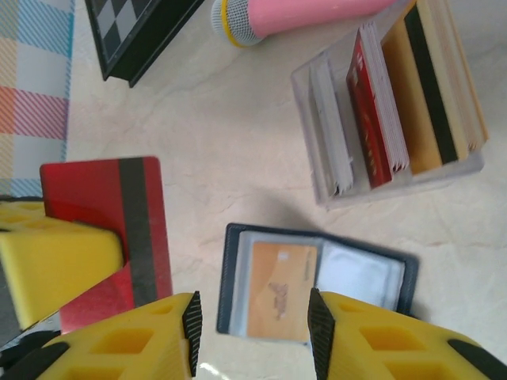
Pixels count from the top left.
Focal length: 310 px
the pink cylinder seen at column 292, row 12 side relative to gripper (left/right): Right.
the navy card holder seen at column 317, row 281 side relative to gripper (left/right): Right.
the orange card seen at column 277, row 298 side relative to gripper (left/right): Right.
the pink cylinder seen at column 292, row 12 distance from viewpoint: 9.9 inches.
Gripper-view vertical move to the pink cylinder seen at column 292, row 12: Up.
forward distance from fingertips along the tool axis to the navy card holder seen at column 317, row 281: 5.3 inches.
